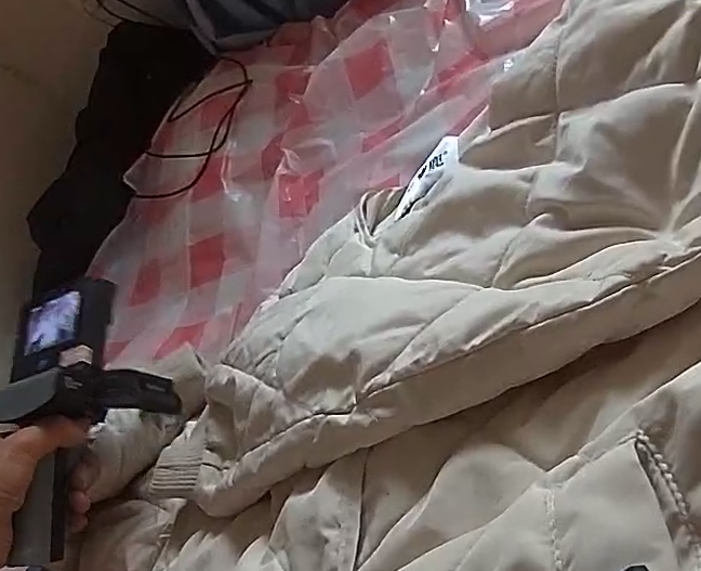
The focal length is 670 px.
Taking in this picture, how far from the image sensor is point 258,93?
87.0 cm

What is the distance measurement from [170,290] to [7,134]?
0.65 metres

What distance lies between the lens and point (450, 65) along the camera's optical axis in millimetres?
637

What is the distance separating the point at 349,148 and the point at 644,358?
20.29 inches

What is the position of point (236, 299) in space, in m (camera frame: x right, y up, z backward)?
(-0.128, -0.015, -0.744)

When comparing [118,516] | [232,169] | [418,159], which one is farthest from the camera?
[232,169]

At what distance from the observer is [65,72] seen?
4.027 feet

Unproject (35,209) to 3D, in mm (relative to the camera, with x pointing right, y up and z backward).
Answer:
(-493, 133, -965)

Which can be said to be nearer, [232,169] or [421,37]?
[421,37]

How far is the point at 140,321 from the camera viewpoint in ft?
2.69

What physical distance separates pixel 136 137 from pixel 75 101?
446mm

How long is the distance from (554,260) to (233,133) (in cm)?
65.5

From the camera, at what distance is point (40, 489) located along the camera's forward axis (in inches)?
15.12

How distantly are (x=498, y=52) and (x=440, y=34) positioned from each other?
117 millimetres

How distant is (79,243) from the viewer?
2.837ft

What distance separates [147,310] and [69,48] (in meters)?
0.70

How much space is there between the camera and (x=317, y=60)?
84.9cm

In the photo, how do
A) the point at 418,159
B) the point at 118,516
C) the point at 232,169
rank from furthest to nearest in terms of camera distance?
the point at 232,169 > the point at 418,159 > the point at 118,516

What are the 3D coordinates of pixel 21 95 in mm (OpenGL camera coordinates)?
(-675, 417, -1231)

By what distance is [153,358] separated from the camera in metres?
0.74

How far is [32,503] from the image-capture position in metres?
0.38
